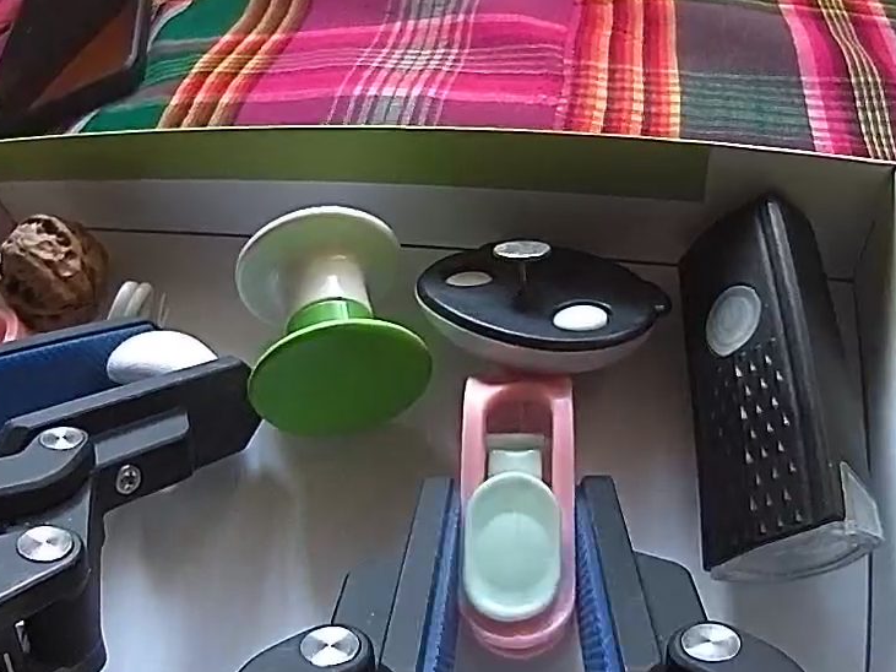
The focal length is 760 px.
Input: Which way should the gripper drift, right or left, to steer clear of the cloth near (636,4)?
Output: Left
Input: Which way would a fan aimed from the disc at the white knob push the air, left or right as seen by the camera?
Output: Left
Input: If this image were rotated a full 360 degrees, on which side of the spool would the white knob be, left or right?
Output: Left
Input: Does the disc sit sideways between the spool and the image's left edge?
Output: No
